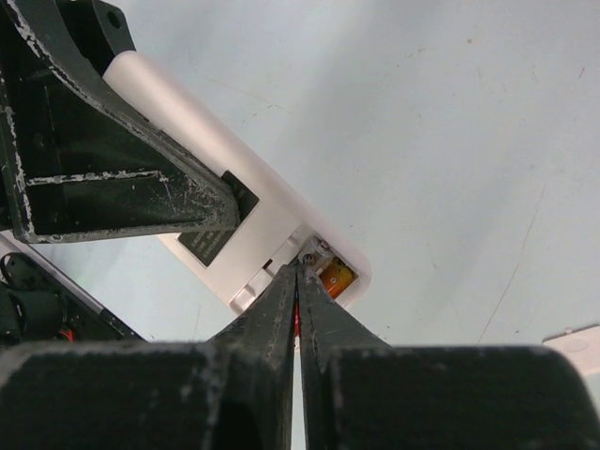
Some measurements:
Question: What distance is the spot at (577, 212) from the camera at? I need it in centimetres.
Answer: ~35.9 centimetres

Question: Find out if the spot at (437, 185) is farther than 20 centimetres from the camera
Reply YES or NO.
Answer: YES

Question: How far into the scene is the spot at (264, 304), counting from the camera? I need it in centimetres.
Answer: ~10.2 centimetres

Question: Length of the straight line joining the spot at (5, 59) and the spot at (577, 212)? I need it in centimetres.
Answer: ~41.8 centimetres

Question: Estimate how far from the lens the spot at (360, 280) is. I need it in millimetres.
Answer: ~151 millimetres

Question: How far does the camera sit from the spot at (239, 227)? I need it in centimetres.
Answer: ~15.3 centimetres

